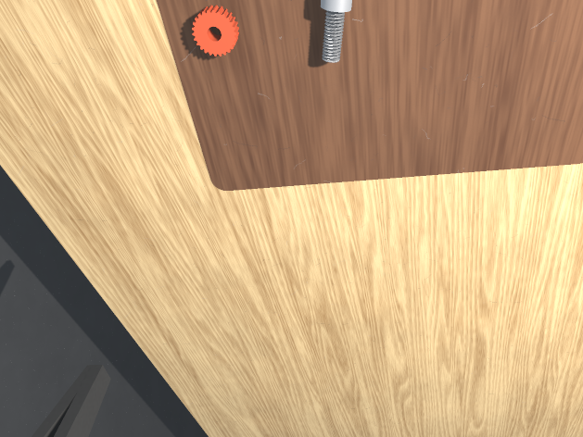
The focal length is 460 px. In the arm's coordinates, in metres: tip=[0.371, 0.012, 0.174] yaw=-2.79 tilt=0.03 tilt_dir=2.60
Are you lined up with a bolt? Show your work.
Bolt: pixel (335, 22)
Spot straight below the gripper: (330, 33)
Offset right in the image ≈ 0.002 m
Offset up in the image ≈ 0.007 m
Image right, in the arm's axes = (cos(yaw), sin(yaw)) = (cos(-2.79), sin(-2.79)) = (-0.939, -0.344)
Image up, in the arm's axes = (-sin(yaw), cos(yaw)) = (0.344, -0.939)
Move = offset right * image right + offset up * image up = 0.002 * (-0.939, -0.344) + 0.007 * (0.344, -0.939) = (0.001, -0.007) m
New position = tip + move = (0.371, 0.012) + (0.001, -0.007) = (0.372, 0.005) m
Length of the move = sqrt(0.001^2 + (-0.007)^2) = 0.007 m
Lined up (within 0.02 m)? 0.007 < 0.02, so yes
